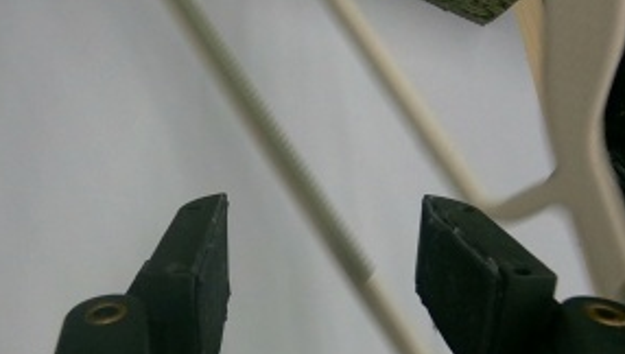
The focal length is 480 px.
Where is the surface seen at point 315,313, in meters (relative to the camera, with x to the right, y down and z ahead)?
(0.002, 0.078, 0.268)

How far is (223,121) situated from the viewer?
0.291m

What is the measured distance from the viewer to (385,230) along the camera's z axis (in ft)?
1.050

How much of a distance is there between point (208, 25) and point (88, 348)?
0.286m

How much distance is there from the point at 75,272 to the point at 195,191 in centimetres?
7.6

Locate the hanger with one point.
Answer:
[302,193]

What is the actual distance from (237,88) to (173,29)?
5.4cm

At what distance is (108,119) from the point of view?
0.832 ft

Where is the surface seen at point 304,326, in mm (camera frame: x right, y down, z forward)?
(-5, 84, 261)

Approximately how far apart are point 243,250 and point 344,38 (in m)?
0.200

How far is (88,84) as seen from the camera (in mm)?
256

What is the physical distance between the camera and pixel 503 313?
75mm

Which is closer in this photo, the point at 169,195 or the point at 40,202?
the point at 40,202

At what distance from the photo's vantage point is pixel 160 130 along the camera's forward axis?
10.51 inches

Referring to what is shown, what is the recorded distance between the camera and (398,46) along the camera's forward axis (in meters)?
0.408

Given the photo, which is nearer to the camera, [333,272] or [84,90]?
[84,90]

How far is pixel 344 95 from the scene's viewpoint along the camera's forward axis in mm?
354

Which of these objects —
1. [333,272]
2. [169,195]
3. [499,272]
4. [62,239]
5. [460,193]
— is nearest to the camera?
[499,272]
